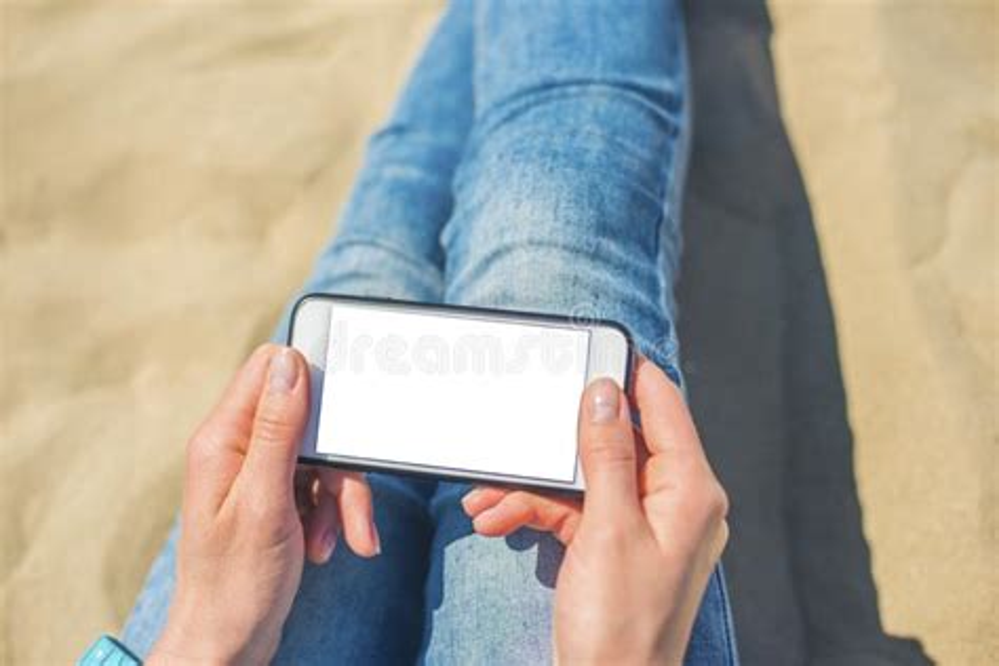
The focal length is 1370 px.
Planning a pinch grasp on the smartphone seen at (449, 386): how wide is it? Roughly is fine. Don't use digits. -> seven centimetres
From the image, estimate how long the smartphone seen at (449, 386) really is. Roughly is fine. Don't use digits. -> thirteen centimetres
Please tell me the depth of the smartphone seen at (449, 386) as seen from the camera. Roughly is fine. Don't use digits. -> fifty-eight centimetres
